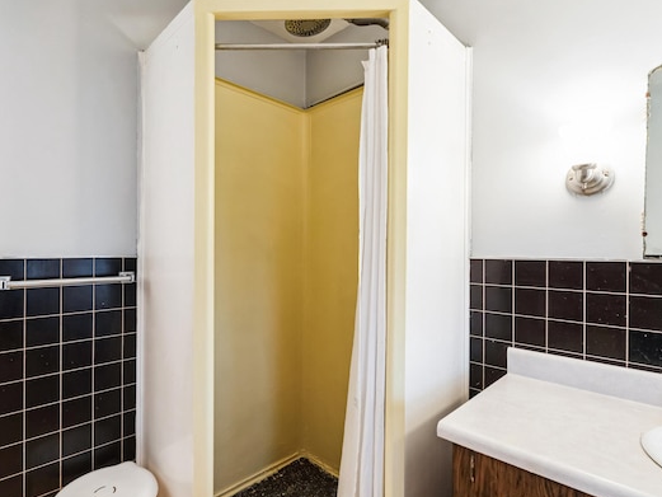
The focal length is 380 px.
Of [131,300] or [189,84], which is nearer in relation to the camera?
[189,84]

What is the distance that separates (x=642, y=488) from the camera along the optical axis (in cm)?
80

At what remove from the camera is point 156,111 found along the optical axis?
143 centimetres

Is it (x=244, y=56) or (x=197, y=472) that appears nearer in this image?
(x=197, y=472)

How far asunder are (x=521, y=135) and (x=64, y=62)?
174 centimetres

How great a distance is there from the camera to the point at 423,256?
4.32ft

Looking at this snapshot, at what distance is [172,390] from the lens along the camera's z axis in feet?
4.37

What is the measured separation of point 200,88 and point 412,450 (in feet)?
4.44

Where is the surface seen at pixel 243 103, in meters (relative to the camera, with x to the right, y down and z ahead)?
(-0.45, -0.74, 1.92)

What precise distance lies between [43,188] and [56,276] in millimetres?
324

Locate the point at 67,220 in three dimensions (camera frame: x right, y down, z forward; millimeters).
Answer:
(-998, -106, 1369)

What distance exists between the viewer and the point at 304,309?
7.28 ft

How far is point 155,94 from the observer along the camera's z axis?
1442 mm

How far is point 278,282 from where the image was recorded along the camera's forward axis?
2.09 metres

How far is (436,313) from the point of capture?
1.39 metres

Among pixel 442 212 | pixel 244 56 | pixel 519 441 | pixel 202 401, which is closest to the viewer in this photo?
pixel 519 441

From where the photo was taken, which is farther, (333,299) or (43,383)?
(333,299)

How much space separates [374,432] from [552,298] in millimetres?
792

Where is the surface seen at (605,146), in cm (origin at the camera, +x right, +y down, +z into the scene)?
(90, -34, 134)

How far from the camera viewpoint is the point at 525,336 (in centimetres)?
147

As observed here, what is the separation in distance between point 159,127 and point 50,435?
121cm

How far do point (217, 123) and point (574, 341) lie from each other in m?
1.73

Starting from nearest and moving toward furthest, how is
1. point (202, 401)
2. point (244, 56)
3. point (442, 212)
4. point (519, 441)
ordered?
point (519, 441)
point (202, 401)
point (442, 212)
point (244, 56)
